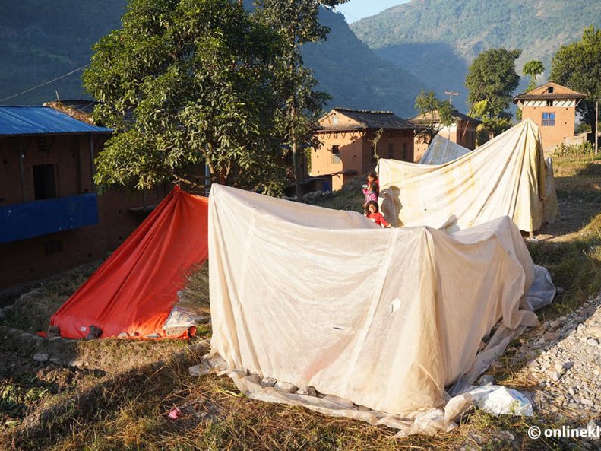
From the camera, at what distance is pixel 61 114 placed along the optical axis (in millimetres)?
13616

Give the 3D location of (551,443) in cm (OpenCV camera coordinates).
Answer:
(182, 157, 375)

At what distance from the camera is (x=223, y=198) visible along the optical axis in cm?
526

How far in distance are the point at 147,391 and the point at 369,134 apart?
20021mm

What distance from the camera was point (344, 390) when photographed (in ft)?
14.7

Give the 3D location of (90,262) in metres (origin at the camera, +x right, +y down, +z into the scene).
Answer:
(-5.71, 0.99, 13.82)

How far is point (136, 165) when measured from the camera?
731 cm

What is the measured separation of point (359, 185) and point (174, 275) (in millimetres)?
14460

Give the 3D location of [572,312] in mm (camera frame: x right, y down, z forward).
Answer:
(2906, 934, 5548)

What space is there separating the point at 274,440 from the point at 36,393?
3.18 m

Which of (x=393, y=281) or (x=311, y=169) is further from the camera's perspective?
(x=311, y=169)

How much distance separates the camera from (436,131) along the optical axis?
27.6 m

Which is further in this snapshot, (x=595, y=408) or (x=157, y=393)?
(x=157, y=393)

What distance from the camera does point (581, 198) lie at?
1273cm

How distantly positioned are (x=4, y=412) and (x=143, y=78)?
15.1 ft

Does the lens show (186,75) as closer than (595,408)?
No

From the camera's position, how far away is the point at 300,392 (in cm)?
465

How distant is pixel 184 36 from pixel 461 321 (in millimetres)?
5658

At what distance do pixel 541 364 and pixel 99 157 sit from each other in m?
6.64

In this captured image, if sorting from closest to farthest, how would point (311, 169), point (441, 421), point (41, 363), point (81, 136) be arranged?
1. point (441, 421)
2. point (41, 363)
3. point (81, 136)
4. point (311, 169)

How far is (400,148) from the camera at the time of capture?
25.3 meters

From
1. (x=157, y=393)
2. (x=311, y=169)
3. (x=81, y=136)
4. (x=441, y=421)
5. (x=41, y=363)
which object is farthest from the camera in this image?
(x=311, y=169)

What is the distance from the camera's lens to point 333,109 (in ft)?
79.8
